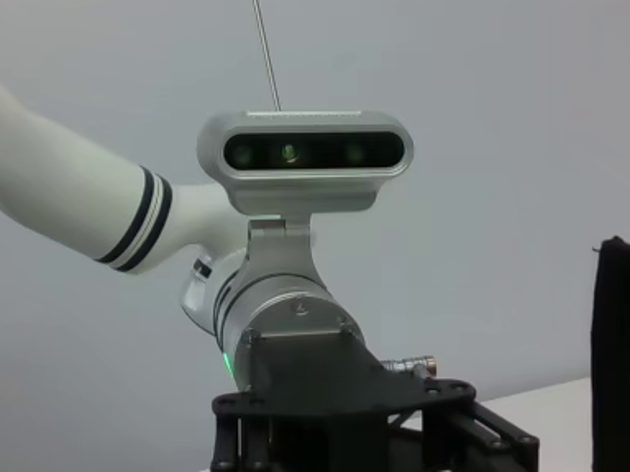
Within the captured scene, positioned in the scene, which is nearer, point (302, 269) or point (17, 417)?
point (302, 269)

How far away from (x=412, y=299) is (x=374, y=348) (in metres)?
0.06

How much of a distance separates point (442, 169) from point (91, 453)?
404mm

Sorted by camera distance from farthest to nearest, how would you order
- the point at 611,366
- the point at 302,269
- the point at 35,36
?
the point at 35,36 > the point at 302,269 > the point at 611,366

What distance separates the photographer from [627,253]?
36.1 cm

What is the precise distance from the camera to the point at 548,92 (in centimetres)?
91.3

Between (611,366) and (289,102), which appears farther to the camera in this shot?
(289,102)

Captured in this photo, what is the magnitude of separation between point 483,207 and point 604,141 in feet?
0.42

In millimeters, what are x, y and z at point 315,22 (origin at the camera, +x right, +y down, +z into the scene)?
(1, -191, 881)

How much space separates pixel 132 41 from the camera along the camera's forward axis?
2.823 ft

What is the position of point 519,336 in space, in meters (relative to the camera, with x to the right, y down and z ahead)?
(0.188, 0.093, 0.926)

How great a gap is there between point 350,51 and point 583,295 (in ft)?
1.02

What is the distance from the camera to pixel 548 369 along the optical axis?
0.93 m

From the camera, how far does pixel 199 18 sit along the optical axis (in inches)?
34.10

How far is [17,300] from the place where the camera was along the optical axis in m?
0.87

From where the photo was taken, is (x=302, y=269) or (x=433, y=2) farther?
(x=433, y=2)

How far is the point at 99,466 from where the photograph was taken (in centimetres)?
88.8

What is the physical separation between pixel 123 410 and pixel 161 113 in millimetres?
266

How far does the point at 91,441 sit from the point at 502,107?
0.48m

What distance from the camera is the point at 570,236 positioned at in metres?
0.93

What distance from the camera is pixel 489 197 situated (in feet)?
3.00

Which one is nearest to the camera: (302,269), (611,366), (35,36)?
(611,366)

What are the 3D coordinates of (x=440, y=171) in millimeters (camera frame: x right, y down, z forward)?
(114, -59, 907)
